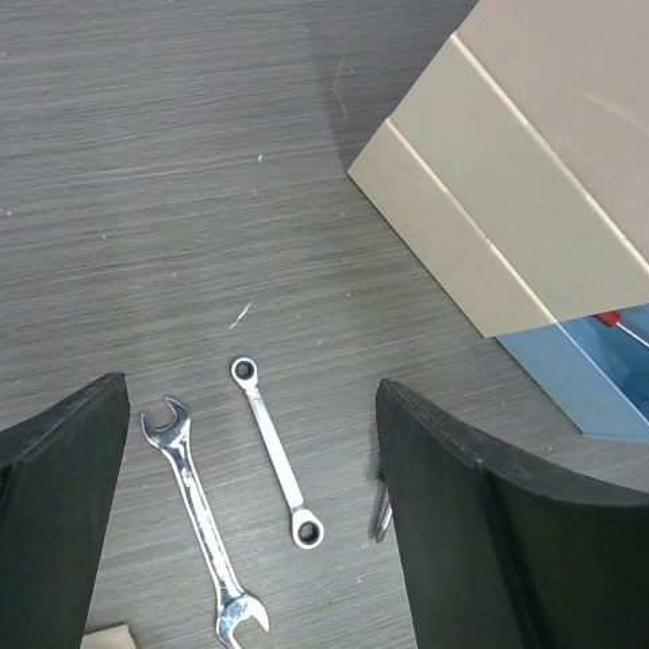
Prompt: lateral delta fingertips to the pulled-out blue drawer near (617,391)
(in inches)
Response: Should be 9.3 inches to the right.

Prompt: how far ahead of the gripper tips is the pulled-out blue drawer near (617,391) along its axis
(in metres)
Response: It's 0.105 metres.

